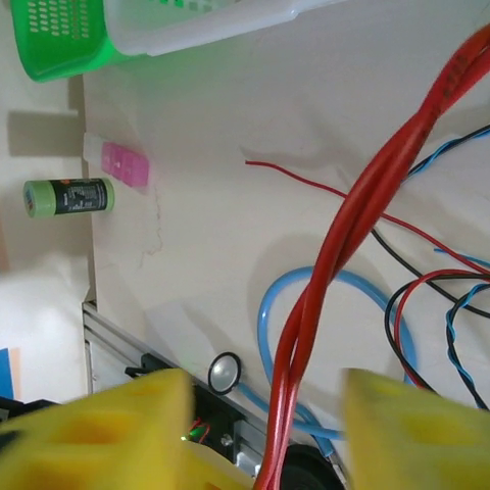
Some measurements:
Q: Say whether the white basket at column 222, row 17 is less than 100 mm from the pincer tips.
A: Nope.
